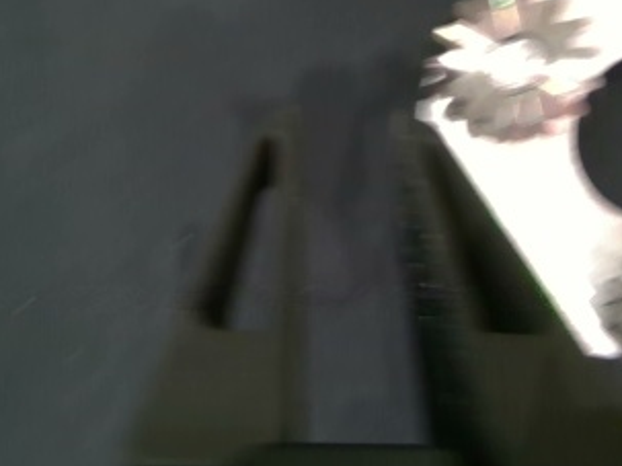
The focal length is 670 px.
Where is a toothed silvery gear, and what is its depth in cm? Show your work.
Location: (503, 83)
Endpoints: (430, 80), (583, 49)
Size in pixels = √((583 - 430)² + (80 - 49)²) = 156 px
True size ≈ 4.4 cm
Distance from the camera = focal length · true size / size in pixels = 670 · 4.4 / 156 = 18.9 cm
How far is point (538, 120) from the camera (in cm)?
19.3
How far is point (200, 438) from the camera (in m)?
0.066
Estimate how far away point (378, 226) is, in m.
0.206
